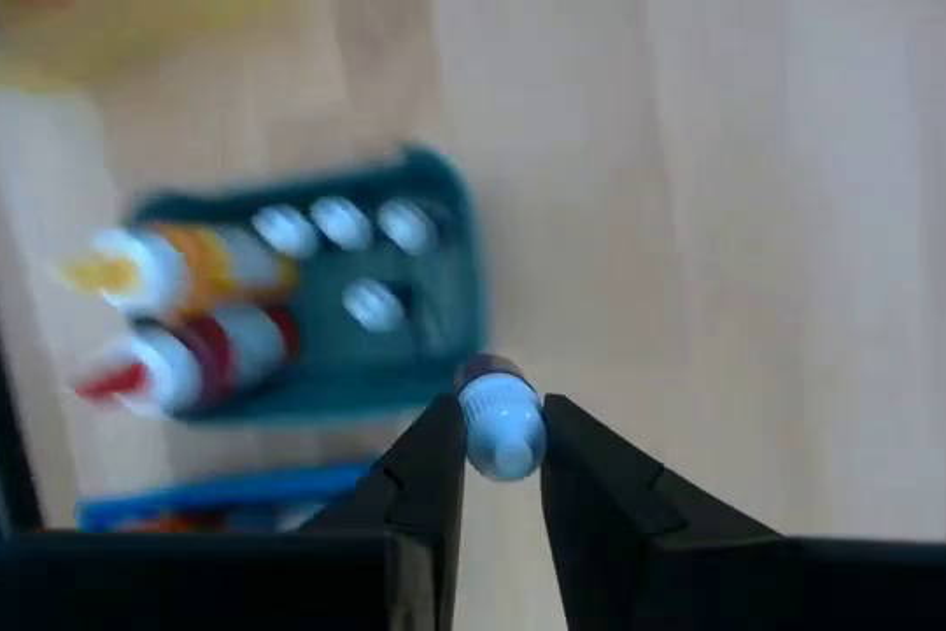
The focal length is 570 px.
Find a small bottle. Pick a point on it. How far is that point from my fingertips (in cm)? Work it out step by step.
Where the fingertips would meet: pixel (497, 420), depth ≈ 11.0 cm
Small bottle: pixel (181, 367), depth ≈ 20.7 cm
Ahead = object depth - fingertip depth = 20.7 - 11.0 = 9.7 cm
Right of the fingertips ≈ -10.7 cm
Down from the fingertips ≈ -0.2 cm
Straight-line distance = √(ahead² + right² + down²) = √(9.7² + (-10.7)² + (-0.2)²) = 14.4 cm
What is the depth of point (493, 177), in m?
0.26
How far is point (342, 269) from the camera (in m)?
0.28
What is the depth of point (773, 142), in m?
0.24
